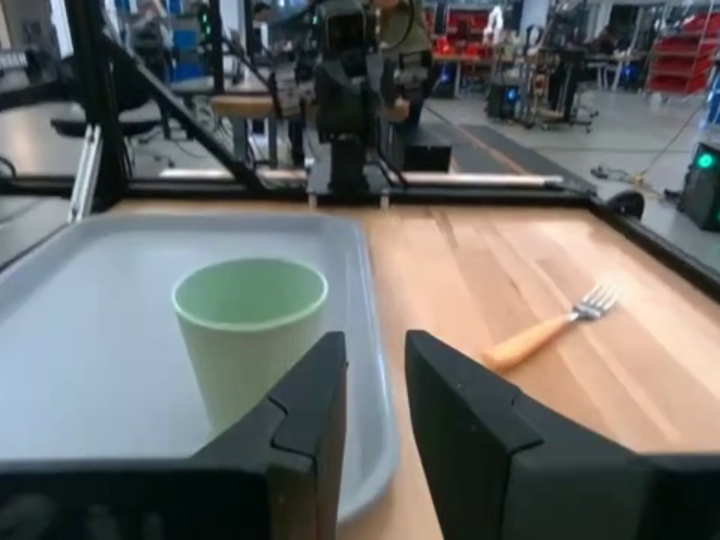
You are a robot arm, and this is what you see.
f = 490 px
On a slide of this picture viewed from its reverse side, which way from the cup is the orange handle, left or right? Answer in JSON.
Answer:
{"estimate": "left"}
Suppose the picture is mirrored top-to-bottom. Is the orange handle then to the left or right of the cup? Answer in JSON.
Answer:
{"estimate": "right"}
